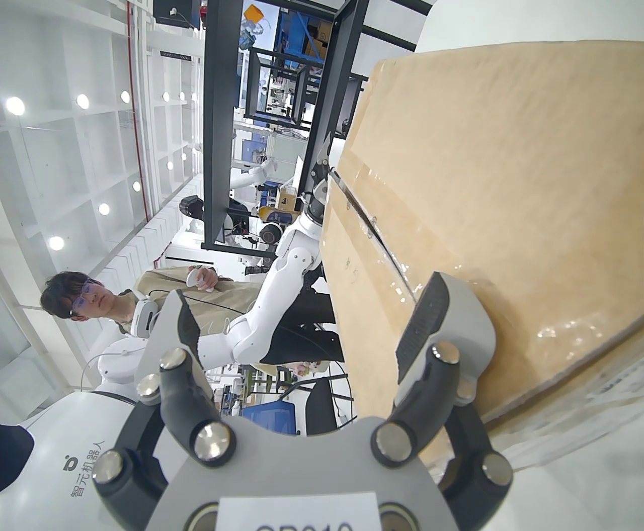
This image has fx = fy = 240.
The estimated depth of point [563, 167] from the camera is 72 mm.
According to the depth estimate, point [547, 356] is 71 mm from the camera.
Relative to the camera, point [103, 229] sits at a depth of 4220 mm.
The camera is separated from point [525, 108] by 86 mm.
